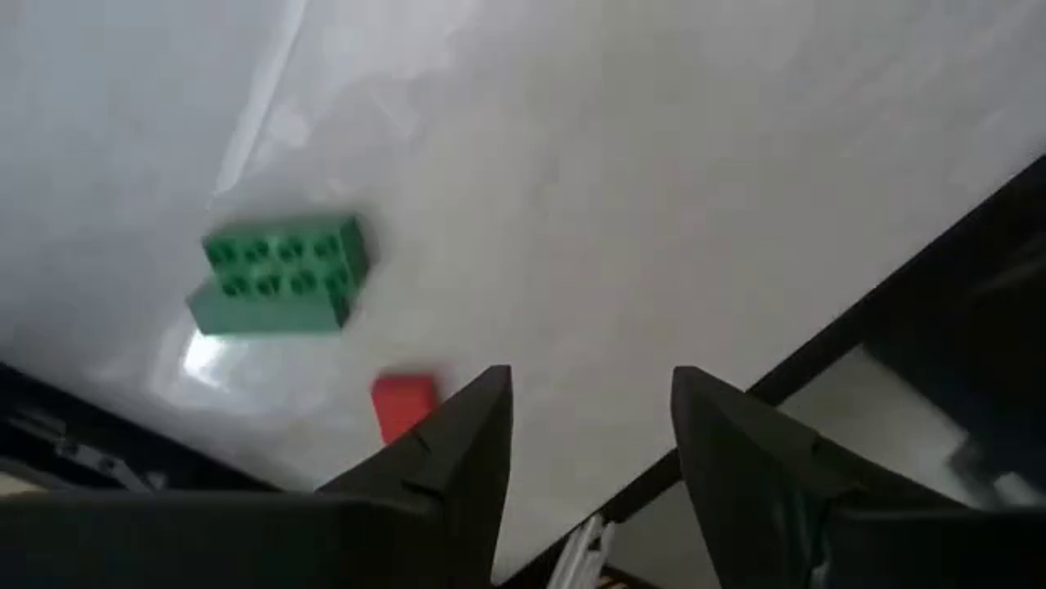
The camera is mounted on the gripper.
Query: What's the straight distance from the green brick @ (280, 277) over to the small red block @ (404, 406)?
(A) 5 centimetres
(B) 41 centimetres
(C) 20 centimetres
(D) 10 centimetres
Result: D
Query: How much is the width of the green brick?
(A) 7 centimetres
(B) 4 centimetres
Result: A
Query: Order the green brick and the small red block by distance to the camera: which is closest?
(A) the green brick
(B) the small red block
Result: A
